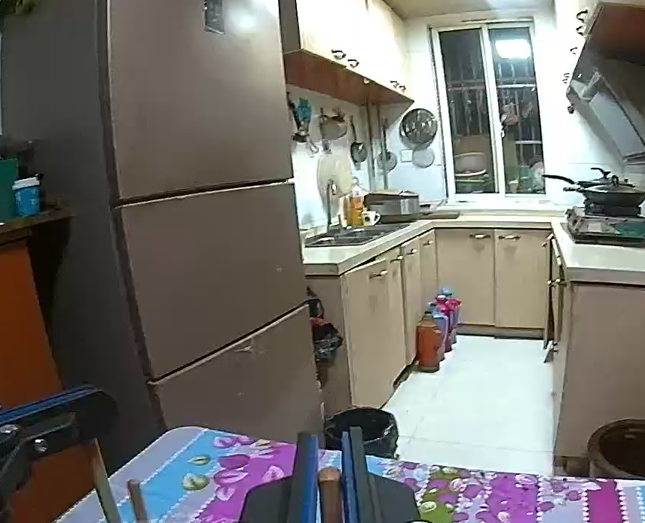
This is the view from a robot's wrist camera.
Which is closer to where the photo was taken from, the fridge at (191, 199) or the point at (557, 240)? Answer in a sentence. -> Of the point at (557, 240) and the fridge at (191, 199), the one nearer the lens is the fridge at (191, 199).
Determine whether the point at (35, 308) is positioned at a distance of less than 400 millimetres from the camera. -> no
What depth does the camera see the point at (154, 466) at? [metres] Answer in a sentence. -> In this image, the depth of the point at (154, 466) is roughly 0.587 metres.
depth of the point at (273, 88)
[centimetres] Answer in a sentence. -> From the lens, the point at (273, 88) is about 115.4 centimetres away.
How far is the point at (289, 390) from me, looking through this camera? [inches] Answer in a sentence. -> In this image, the depth of the point at (289, 390) is roughly 47.8 inches.
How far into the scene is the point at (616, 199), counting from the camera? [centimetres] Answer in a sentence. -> The camera sees the point at (616, 199) at a depth of 170.5 centimetres.
